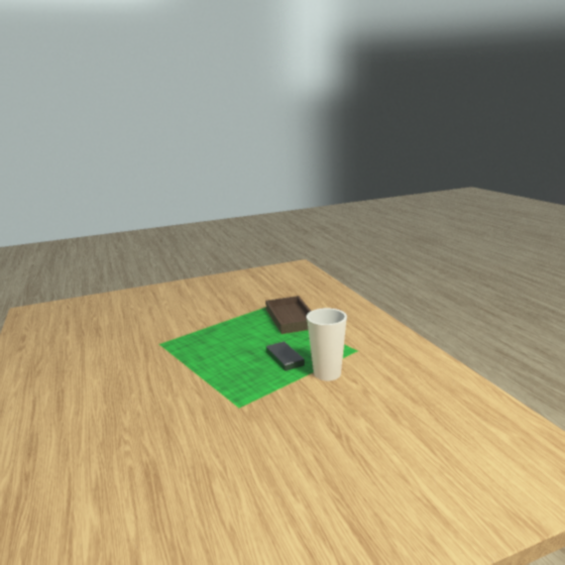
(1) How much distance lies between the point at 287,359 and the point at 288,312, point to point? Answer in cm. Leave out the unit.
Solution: 23
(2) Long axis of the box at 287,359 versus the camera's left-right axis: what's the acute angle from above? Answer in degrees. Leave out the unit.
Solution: 63
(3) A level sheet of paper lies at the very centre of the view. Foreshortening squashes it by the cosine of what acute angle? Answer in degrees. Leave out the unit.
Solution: 69
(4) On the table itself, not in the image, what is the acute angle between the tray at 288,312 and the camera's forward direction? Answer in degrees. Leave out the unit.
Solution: 14
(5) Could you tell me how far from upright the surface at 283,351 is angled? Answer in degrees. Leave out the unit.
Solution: 90
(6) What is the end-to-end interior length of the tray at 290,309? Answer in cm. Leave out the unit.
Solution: 13
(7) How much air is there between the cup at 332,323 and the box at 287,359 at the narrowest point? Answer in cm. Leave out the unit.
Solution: 2
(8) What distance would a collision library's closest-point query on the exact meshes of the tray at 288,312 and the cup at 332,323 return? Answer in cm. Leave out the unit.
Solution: 15
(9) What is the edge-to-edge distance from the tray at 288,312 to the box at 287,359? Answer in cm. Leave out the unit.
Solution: 6
